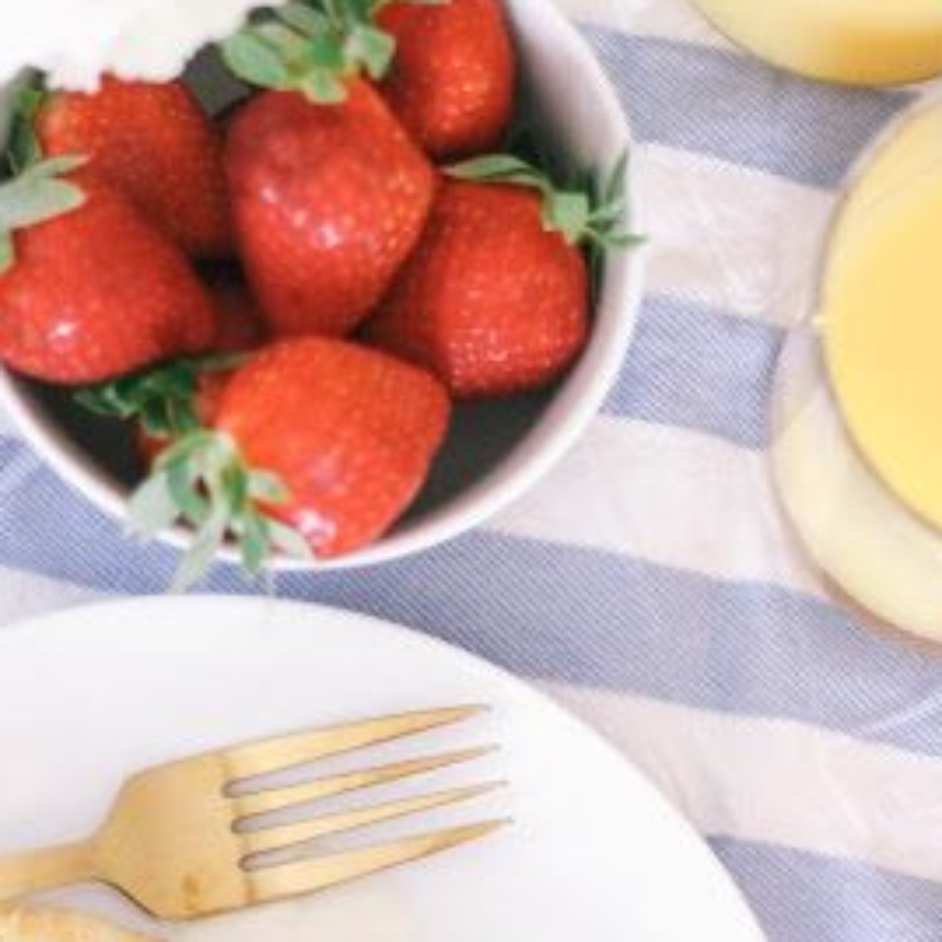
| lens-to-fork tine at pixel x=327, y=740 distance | 0.56 meters |
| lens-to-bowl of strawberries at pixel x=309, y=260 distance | 0.52 meters |
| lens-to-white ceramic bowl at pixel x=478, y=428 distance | 0.56 meters |
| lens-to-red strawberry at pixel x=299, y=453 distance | 0.51 meters |
